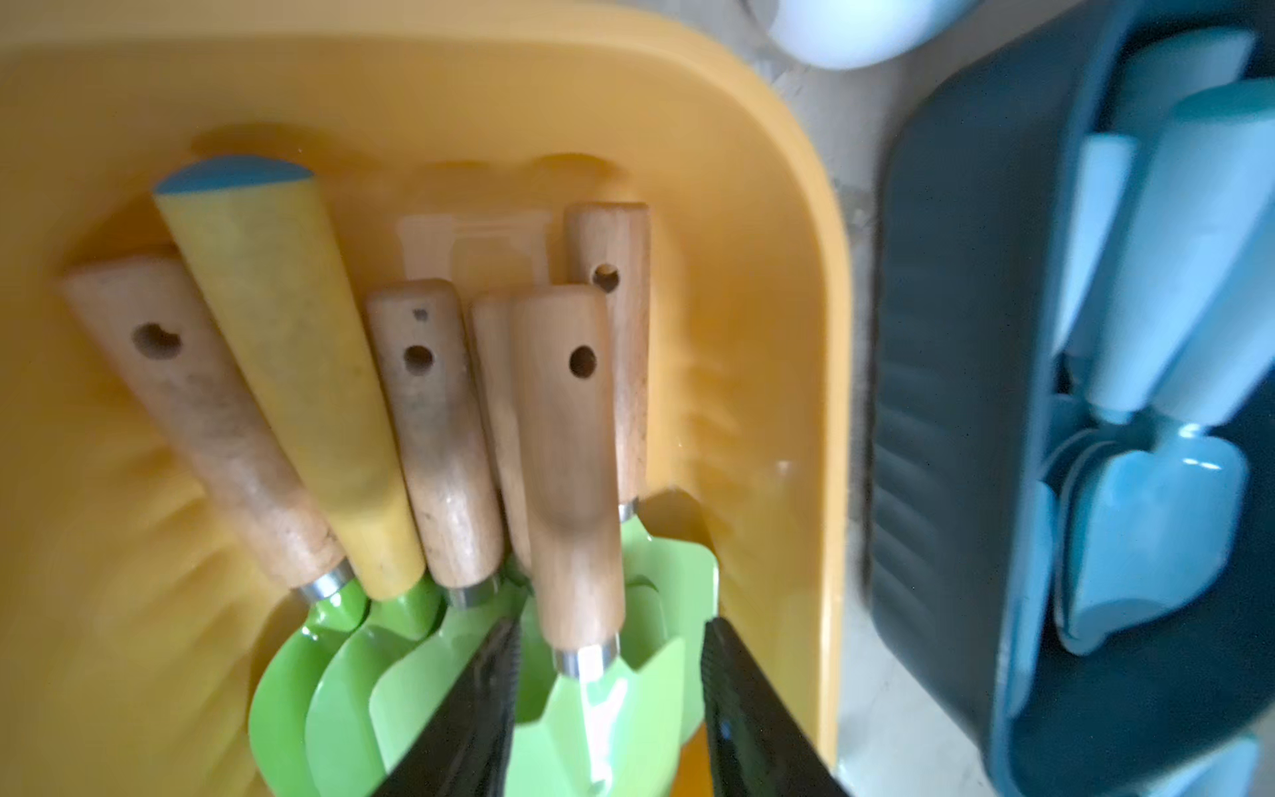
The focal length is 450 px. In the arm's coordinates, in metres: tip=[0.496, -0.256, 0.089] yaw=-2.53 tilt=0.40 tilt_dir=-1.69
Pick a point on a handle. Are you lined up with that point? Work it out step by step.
Handle: at (135, 300)
Going straight down, the gripper lands at: (620, 627)
Gap right in the image ≈ -0.088 m
Gap up in the image ≈ 0.068 m
Image right, in the arm's axes = (cos(yaw), sin(yaw)) = (cos(-2.53), sin(-2.53)) = (-0.819, -0.574)
Image up, in the arm's axes = (-sin(yaw), cos(yaw)) = (0.574, -0.819)
Move = gap right * image right + gap up * image up = -0.088 * (-0.819, -0.574) + 0.068 * (0.574, -0.819) = (0.111, -0.005) m
Goal = tip + move = (0.496, -0.256) + (0.111, -0.005) = (0.607, -0.261) m
Distance to move = sqrt(0.111^2 + (-0.005)^2) = 0.111 m
Lined up (within 0.02 m)? 0.111 >= 0.02, so no
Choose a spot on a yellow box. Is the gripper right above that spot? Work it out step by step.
Yellow box: at (103, 73)
Going straight down, the gripper lands at: (620, 627)
Gap right in the image ≈ -0.075 m
Gap up in the image ≈ 0.097 m
Image right, in the arm's axes = (cos(yaw), sin(yaw)) = (cos(-2.53), sin(-2.53)) = (-0.819, -0.574)
Image up, in the arm's axes = (-sin(yaw), cos(yaw)) = (0.574, -0.819)
Move = gap right * image right + gap up * image up = -0.075 * (-0.819, -0.574) + 0.097 * (0.574, -0.819) = (0.117, -0.036) m
Goal = tip + move = (0.496, -0.256) + (0.117, -0.036) = (0.613, -0.292) m
Distance to move = sqrt(0.117^2 + (-0.036)^2) = 0.122 m
Lined up (within 0.02 m)? 0.122 >= 0.02, so no
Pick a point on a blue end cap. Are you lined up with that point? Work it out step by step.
Blue end cap: at (223, 173)
Going straight down, the gripper lands at: (620, 627)
Gap right in the image ≈ -0.069 m
Gap up in the image ≈ 0.089 m
Image right, in the arm's axes = (cos(yaw), sin(yaw)) = (cos(-2.53), sin(-2.53)) = (-0.819, -0.574)
Image up, in the arm's axes = (-sin(yaw), cos(yaw)) = (0.574, -0.819)
Move = gap right * image right + gap up * image up = -0.069 * (-0.819, -0.574) + 0.089 * (0.574, -0.819) = (0.108, -0.033) m
Goal = tip + move = (0.496, -0.256) + (0.108, -0.033) = (0.604, -0.289) m
Distance to move = sqrt(0.108^2 + (-0.033)^2) = 0.113 m
Lined up (within 0.02 m)? 0.113 >= 0.02, so no
